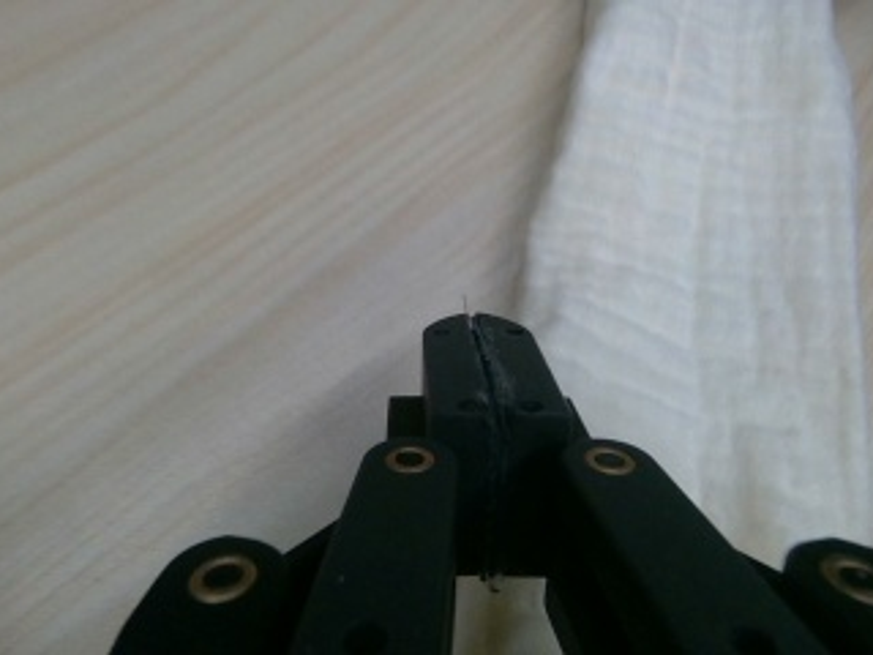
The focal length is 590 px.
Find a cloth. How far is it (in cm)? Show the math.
Pixel: (691, 293)
Endpoints: (521, 289), (856, 275)
Size in pixels = sqrt((856 - 521)^2 + (289 - 275)^2) = 335 px
Physical size ≈ 8.5 cm
Depth = focal length * physical size / size in pixels = 590 * 8.5 / 335 = 15.0 cm
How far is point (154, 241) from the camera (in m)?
0.149
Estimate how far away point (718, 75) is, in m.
0.179
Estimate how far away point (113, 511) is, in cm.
12.1
